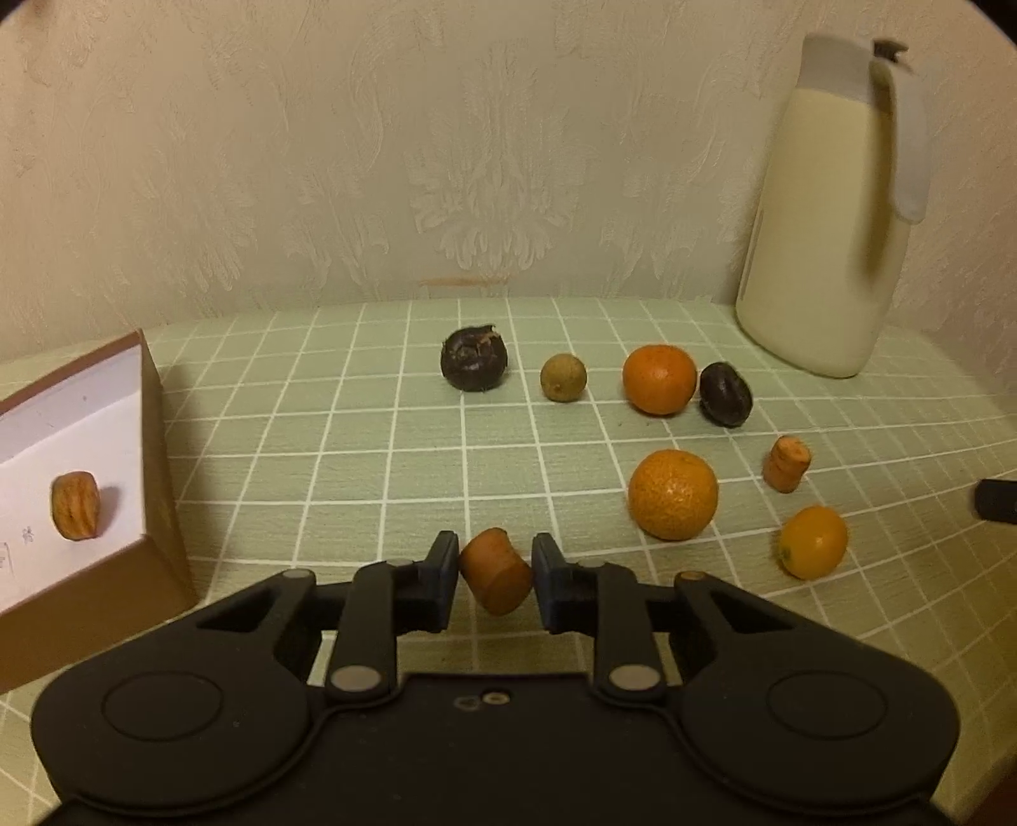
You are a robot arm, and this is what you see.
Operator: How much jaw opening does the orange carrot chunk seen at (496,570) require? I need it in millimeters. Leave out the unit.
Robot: 18
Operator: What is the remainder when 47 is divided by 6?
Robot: The remainder is 5, because 6 times 7 is 42 and 47 minus 42 is 5.
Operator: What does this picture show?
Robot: A black two-fingered gripper holds a short orange-brown piece over a green checked tablecloth, with several fruits, an open box and a tall pale jug around it.
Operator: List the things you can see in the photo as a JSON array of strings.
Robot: ["black gripper", "short orange-brown piece held in the gripper", "open brown box with a white inside", "orange-brown piece in the box", "round dark purple fruit", "small round brown-green fruit", "two round orange citrus fruits", "dark oval fruit", "small orange-brown stub", "small yellow-orange oval fruit", "tall cream jug with a grey handle", "green checked tablecloth", "patterned wallpaper"]
